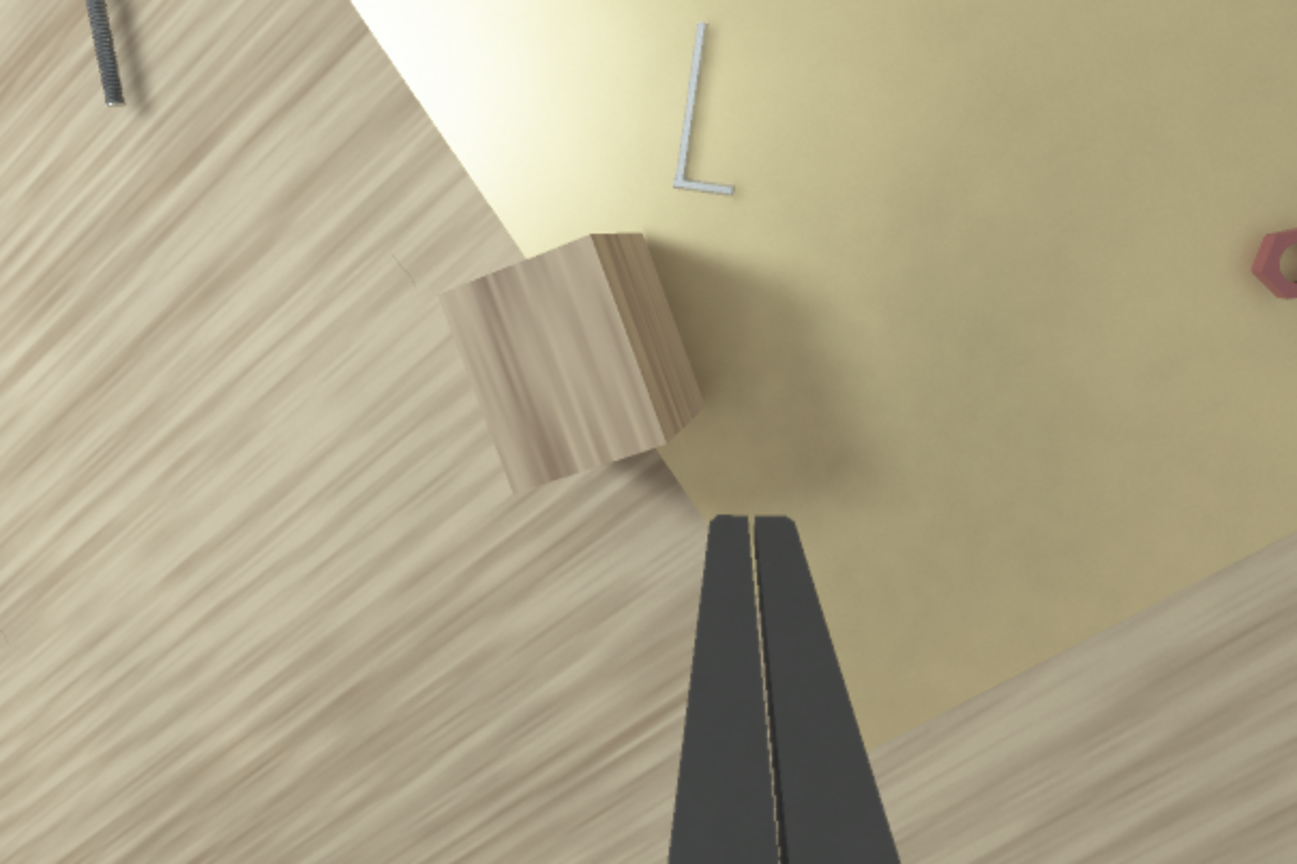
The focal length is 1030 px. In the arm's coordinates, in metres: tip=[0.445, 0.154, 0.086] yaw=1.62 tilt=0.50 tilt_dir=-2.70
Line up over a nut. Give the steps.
Nut: pixel (1274, 251)
Going straight down, the gripper lands at: (826, 370)
Gap right in the image ≈ 0.107 m
Gap up in the image ≈ 0.033 m
Image right, in the arm's axes = (cos(yaw), sin(yaw)) = (cos(1.62), sin(1.62)) = (-0.049, 0.999)
Image up, in the arm's axes = (-sin(yaw), cos(yaw)) = (-0.999, -0.049)
Move = gap right × image right + gap up × image up = 0.107 × (-0.049, 0.999) + 0.033 × (-0.999, -0.049) = (-0.038, 0.105) m
Goal = tip + move = (0.445, 0.154) + (-0.038, 0.105) = (0.407, 0.259) m
Distance to move = √((-0.038)² + 0.105²) = 0.112 m
Lined up before the move (within 0.02 m)? 0.112 ≥ 0.02, so no
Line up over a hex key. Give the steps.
Hex key: pixel (689, 125)
Going straight down, the gripper lands at: (826, 370)
Gap right in the image ≈ -0.039 m
Gap up in the image ≈ 0.068 m
Image right, in the arm's axes = (cos(yaw), sin(yaw)) = (cos(1.62), sin(1.62)) = (-0.049, 0.999)
Image up, in the arm's axes = (-sin(yaw), cos(yaw)) = (-0.999, -0.049)
Move = gap right × image right + gap up × image up = -0.039 × (-0.049, 0.999) + 0.068 × (-0.999, -0.049) = (-0.066, -0.042) m
Goal = tip + move = (0.445, 0.154) + (-0.066, -0.042) = (0.379, 0.112) m
Distance to move = √((-0.066)² + (-0.042)²) = 0.078 m
Lined up before the move (within 0.02 m)? 0.078 ≥ 0.02, so no
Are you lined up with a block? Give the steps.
Block: pixel (573, 359)
Going straight down, the gripper lands at: (826, 370)
Gap right in the image ≈ -0.058 m
Gap up in the image ≈ 0.009 m
Image right, in the arm's axes = (cos(yaw), sin(yaw)) = (cos(1.62), sin(1.62)) = (-0.049, 0.999)
Image up, in the arm's axes = (-sin(yaw), cos(yaw)) = (-0.999, -0.049)
Move = gap right × image right + gap up × image up = -0.058 × (-0.049, 0.999) + 0.009 × (-0.999, -0.049) = (-0.006, -0.058) m
Goal = tip + move = (0.445, 0.154) + (-0.006, -0.058) = (0.439, 0.096) m
Distance to move = √((-0.006)² + (-0.058)²) = 0.058 m
Lined up (within 0.02 m)? 0.058 ≥ 0.02, so no
